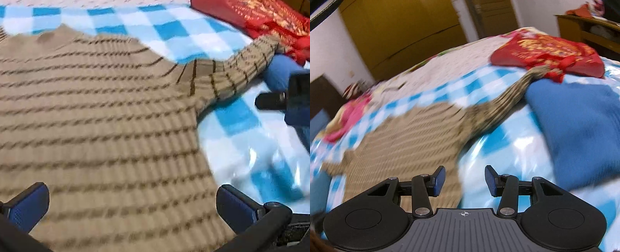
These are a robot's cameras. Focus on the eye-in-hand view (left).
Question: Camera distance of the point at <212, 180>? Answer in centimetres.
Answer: 23.5 centimetres

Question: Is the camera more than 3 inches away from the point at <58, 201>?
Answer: yes

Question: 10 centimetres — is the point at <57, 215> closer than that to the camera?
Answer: no

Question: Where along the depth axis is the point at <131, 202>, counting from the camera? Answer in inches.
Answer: 8.1 inches

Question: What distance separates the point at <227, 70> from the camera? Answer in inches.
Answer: 13.0 inches

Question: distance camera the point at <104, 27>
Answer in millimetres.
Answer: 421 millimetres

